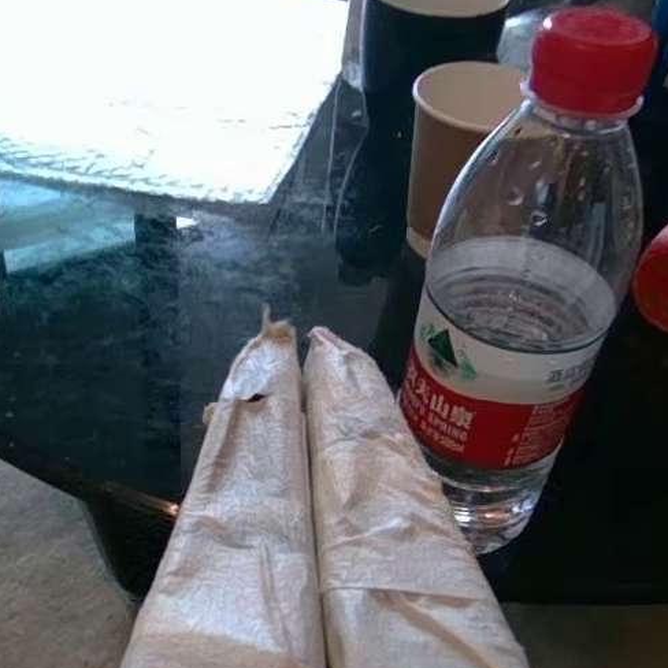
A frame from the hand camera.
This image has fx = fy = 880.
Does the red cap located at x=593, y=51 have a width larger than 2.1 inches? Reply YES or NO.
NO
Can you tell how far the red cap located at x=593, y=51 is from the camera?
approximately 9.2 inches
